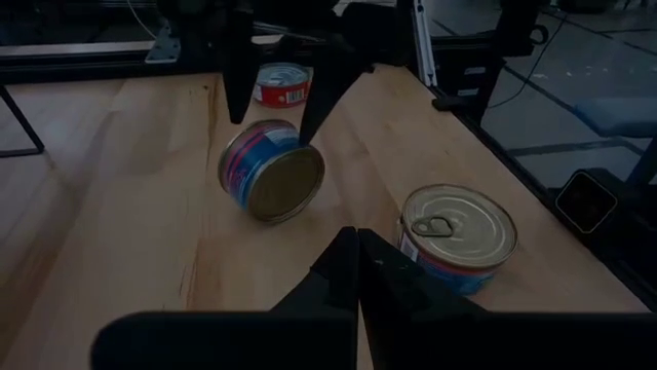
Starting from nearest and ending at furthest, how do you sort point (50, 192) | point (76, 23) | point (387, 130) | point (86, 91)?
1. point (50, 192)
2. point (387, 130)
3. point (86, 91)
4. point (76, 23)

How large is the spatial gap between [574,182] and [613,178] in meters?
0.028

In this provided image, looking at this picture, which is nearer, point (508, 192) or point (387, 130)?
point (508, 192)

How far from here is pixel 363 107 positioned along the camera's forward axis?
478 mm

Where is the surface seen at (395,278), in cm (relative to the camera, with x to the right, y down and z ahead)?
(1.4, 1.9, 7.1)

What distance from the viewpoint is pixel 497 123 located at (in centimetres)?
203.6

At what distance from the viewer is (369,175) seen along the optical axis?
36.2 cm

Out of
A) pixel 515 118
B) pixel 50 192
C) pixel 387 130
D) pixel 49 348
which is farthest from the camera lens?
pixel 515 118

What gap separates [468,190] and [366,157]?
136mm

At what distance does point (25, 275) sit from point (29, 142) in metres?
0.215

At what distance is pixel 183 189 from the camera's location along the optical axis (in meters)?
0.335

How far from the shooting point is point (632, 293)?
26.2cm

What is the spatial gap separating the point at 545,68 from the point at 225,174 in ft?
10.738

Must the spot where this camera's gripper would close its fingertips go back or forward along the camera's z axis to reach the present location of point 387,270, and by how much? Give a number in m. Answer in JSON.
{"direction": "back", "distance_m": 0.035}

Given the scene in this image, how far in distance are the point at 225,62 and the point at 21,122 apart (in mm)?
261

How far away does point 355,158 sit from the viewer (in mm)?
384

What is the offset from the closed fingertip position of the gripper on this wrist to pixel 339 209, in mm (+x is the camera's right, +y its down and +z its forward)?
(-2, 1, 212)

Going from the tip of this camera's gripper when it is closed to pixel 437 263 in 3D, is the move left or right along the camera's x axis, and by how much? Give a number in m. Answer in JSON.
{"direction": "right", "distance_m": 0.066}

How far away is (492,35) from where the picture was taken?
658mm

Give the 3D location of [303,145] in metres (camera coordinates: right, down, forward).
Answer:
(-0.022, -0.034, 0.265)

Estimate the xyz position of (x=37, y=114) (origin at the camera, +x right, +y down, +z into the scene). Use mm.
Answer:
(-389, -97, 436)

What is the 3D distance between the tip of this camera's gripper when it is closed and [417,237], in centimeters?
14.6

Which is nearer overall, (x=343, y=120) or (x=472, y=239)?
(x=472, y=239)

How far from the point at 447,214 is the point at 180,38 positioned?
0.511 metres

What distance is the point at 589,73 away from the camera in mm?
2709

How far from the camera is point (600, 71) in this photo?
107.73 inches

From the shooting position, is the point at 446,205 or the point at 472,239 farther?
the point at 446,205
